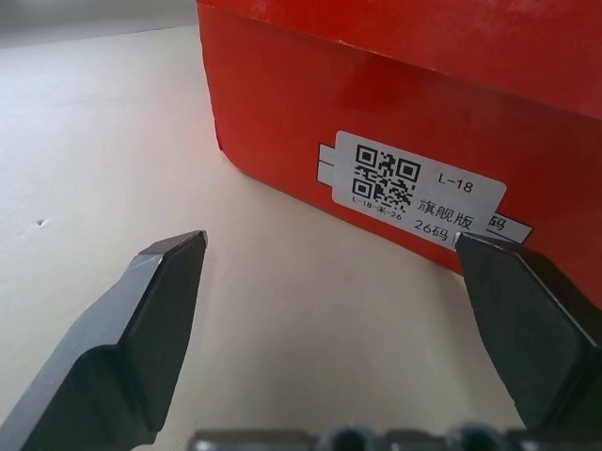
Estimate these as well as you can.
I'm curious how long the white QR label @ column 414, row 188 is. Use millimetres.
~49 mm
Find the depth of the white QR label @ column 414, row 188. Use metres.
~0.11 m
